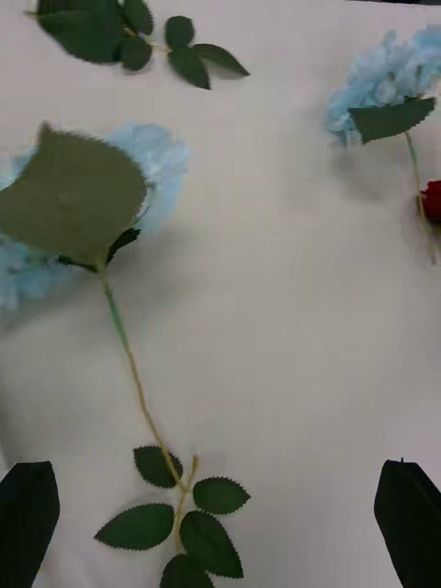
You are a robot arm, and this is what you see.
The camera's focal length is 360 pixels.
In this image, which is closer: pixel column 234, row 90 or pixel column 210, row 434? Pixel column 210, row 434
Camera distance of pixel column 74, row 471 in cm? 27.7 centimetres
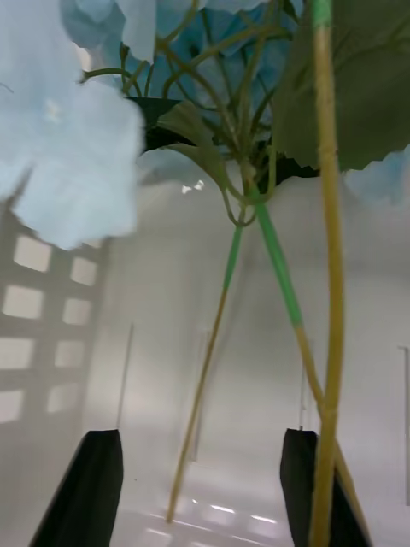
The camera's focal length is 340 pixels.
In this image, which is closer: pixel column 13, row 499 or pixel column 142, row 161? Pixel column 13, row 499
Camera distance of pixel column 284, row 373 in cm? 19.1 centimetres
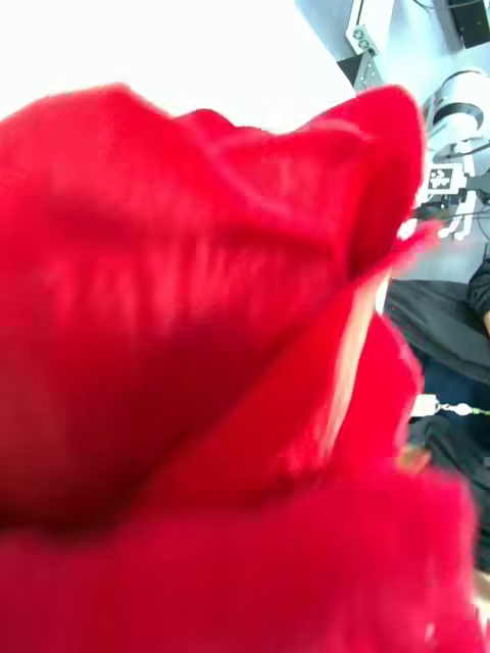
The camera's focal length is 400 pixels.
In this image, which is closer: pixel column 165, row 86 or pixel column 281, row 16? Pixel column 165, row 86
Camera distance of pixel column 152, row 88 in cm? 22.1 centimetres
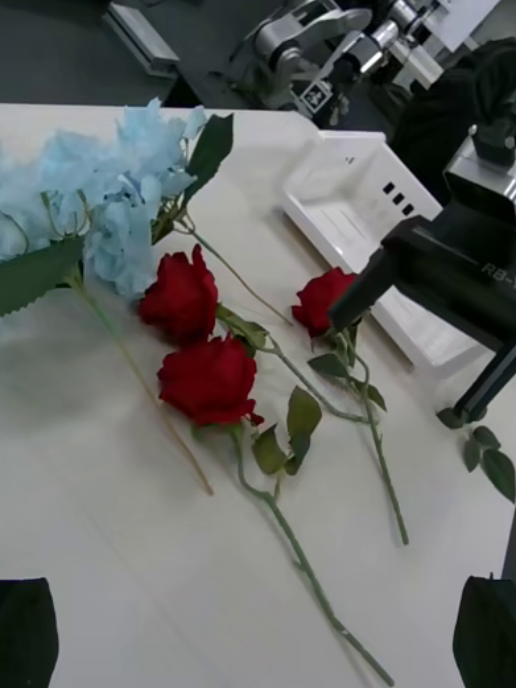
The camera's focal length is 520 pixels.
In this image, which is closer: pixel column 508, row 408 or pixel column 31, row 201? Pixel column 31, row 201
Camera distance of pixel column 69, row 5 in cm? 229.9 centimetres
